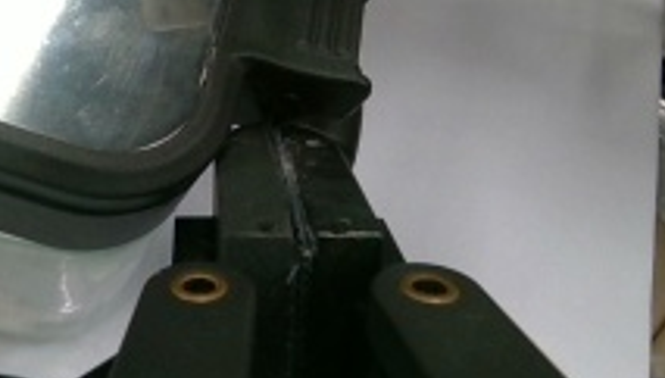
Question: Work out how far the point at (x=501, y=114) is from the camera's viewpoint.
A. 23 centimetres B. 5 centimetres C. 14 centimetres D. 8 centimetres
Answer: A.

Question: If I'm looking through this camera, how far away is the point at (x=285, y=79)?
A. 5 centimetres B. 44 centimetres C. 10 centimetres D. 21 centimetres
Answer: C.

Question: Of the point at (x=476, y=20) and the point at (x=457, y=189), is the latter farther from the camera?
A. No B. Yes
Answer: A.

